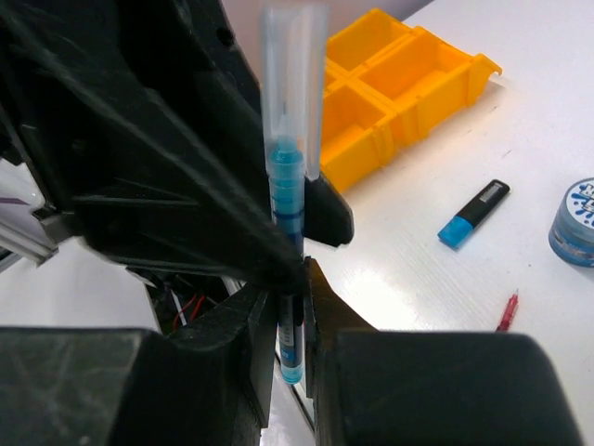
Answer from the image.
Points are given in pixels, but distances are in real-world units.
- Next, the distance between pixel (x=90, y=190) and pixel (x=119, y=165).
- approx. 1.3cm
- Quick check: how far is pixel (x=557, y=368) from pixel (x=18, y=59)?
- approx. 43.1cm
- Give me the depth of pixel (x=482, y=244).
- approx. 42.0cm
